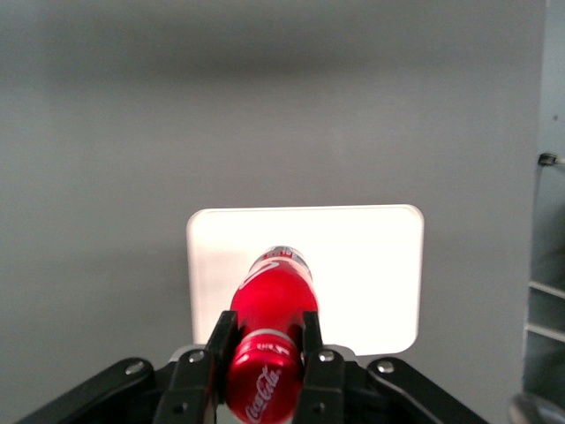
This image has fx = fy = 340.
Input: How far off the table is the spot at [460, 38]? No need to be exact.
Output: Its height is 0 cm.
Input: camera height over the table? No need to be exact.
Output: It's 53 cm up.
